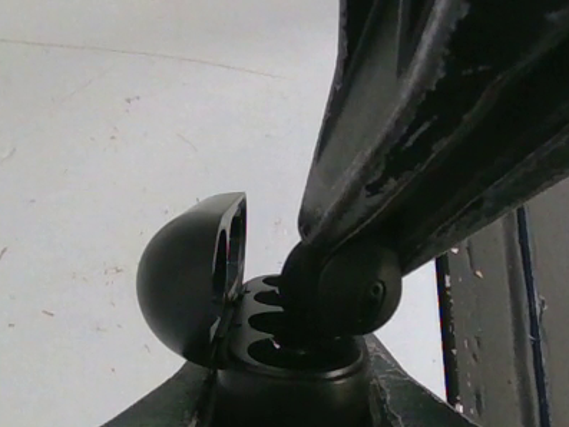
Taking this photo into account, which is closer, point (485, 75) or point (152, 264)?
point (485, 75)

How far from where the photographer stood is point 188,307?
9.3 centimetres

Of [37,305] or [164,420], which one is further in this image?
[37,305]

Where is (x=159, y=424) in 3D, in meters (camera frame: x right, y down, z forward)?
(-0.017, 0.030, 0.085)

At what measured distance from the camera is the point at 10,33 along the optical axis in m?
0.348

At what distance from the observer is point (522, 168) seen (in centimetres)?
7.2

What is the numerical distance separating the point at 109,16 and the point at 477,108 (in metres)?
0.341

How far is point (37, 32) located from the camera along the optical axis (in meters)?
0.352

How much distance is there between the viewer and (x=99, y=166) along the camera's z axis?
1.105 feet

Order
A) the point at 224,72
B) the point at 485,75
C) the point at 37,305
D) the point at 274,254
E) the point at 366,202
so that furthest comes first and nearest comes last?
the point at 224,72
the point at 274,254
the point at 37,305
the point at 366,202
the point at 485,75

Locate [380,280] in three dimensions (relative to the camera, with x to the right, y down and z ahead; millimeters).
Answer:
(15, 10, 94)

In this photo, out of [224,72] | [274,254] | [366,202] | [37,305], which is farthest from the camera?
[224,72]

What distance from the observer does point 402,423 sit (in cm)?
8.4

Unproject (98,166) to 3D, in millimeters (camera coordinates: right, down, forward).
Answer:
(-100, -24, 337)

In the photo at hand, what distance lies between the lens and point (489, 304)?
37.4 centimetres

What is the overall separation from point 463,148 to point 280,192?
0.960ft

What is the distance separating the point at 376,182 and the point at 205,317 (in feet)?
0.111

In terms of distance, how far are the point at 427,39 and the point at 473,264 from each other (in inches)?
13.33

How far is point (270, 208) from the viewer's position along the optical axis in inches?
14.05

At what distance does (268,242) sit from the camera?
35.0cm

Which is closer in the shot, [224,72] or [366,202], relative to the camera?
[366,202]

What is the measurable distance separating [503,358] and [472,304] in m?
0.038

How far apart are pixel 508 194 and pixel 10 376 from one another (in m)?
0.279
